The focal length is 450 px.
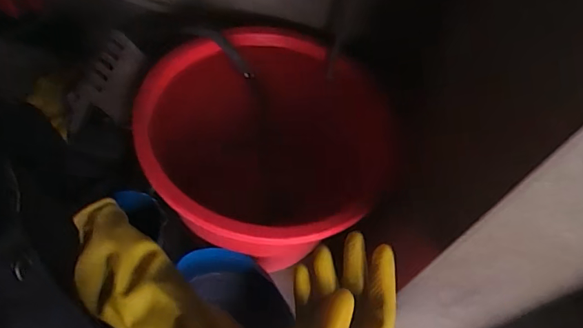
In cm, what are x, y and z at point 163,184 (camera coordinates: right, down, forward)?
(-27.9, 4.4, 99.0)

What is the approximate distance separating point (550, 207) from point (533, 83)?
70.0 centimetres

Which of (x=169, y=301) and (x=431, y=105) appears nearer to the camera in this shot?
(x=169, y=301)

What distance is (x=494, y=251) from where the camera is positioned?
61.0 cm

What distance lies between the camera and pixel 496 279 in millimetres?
666

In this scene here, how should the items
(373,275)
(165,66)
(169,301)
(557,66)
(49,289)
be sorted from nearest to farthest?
(49,289), (373,275), (169,301), (557,66), (165,66)

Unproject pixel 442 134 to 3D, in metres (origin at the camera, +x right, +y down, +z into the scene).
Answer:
(0.426, -0.082, 1.280)

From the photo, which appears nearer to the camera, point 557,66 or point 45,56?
point 557,66

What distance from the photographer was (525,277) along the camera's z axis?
0.64 meters

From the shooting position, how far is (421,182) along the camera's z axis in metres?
1.34

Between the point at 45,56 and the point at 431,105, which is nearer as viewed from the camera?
the point at 431,105

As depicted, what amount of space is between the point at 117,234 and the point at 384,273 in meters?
0.22

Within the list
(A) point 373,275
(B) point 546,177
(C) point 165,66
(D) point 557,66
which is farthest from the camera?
(C) point 165,66

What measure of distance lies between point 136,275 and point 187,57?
0.91 metres

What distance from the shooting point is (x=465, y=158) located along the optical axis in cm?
126.4

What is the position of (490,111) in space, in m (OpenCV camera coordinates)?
(0.524, -0.139, 1.197)

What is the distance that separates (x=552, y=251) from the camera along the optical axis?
570mm

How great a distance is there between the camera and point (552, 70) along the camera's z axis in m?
1.06

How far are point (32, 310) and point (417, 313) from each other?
2.430 ft

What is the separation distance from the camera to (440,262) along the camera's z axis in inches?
26.75

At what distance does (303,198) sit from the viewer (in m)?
1.42

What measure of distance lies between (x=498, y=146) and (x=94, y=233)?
3.630 ft

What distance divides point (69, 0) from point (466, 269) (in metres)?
1.42
